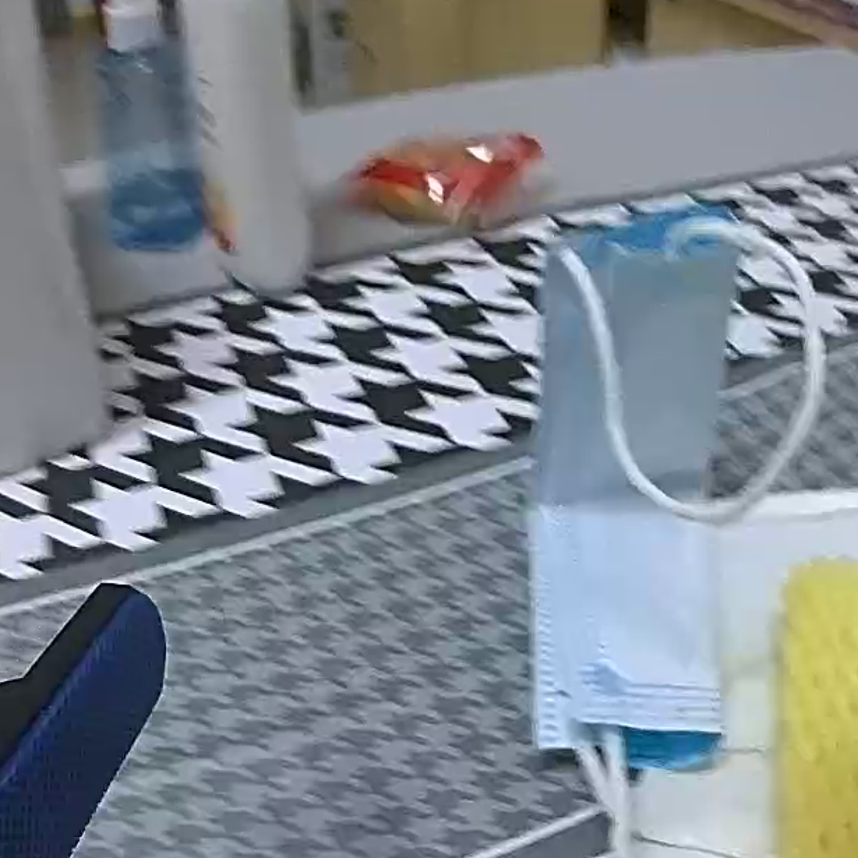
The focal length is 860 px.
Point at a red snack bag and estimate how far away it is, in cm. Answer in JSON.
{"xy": [451, 182], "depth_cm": 35.3}
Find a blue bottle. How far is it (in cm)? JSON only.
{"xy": [148, 149], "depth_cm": 32.5}
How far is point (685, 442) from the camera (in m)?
0.215
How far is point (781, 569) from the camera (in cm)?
21.7
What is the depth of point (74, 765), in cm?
7.7
